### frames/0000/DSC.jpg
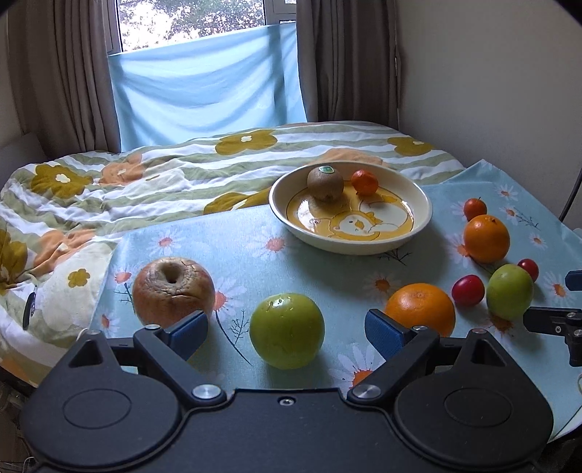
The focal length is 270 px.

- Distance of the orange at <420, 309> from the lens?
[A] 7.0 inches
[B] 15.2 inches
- [A] 7.0 inches
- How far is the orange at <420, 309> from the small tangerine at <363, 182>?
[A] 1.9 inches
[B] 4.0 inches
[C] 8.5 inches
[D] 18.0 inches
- [C] 8.5 inches
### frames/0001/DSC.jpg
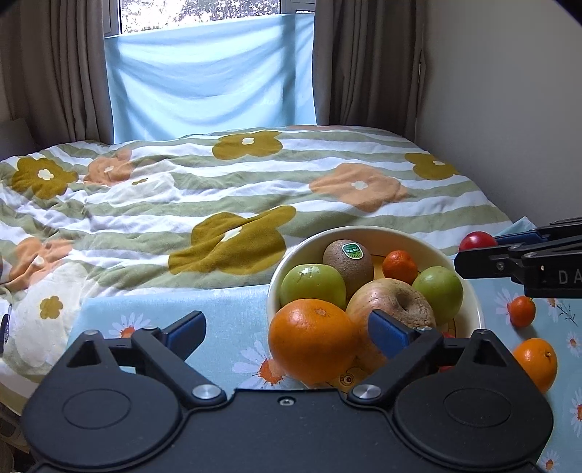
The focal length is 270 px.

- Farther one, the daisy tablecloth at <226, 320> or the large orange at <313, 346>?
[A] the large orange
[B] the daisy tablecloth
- [B] the daisy tablecloth
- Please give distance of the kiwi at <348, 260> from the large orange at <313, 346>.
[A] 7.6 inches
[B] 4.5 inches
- [B] 4.5 inches
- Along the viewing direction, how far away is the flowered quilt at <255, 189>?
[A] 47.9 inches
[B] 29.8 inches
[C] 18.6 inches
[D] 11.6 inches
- [B] 29.8 inches
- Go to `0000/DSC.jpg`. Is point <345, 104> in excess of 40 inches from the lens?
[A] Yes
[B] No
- [A] Yes
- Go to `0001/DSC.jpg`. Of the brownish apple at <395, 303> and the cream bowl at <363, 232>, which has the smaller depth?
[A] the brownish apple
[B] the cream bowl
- [A] the brownish apple
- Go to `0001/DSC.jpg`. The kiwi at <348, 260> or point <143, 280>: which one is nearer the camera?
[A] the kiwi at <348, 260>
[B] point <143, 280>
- [A] the kiwi at <348, 260>
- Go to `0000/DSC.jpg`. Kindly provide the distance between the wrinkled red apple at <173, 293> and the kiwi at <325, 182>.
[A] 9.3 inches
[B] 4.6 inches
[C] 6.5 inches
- [A] 9.3 inches
